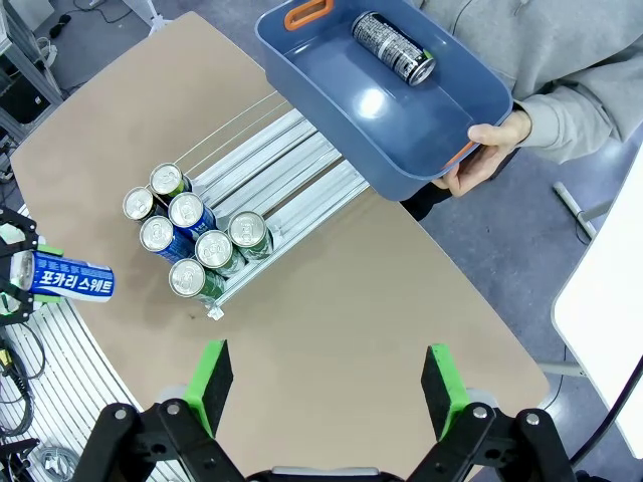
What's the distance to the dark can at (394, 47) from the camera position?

About 41.5 centimeters from the camera.

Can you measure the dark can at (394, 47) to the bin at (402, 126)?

Best guess: 10.7 centimeters.

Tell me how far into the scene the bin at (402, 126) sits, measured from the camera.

It's about 44.2 centimeters away.

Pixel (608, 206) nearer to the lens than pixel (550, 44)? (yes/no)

No.

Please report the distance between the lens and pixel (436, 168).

I'd estimate 43.1 centimeters.

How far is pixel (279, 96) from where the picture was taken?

Maybe 68.0 centimeters.

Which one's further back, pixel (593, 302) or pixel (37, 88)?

Pixel (37, 88) is the more distant one.

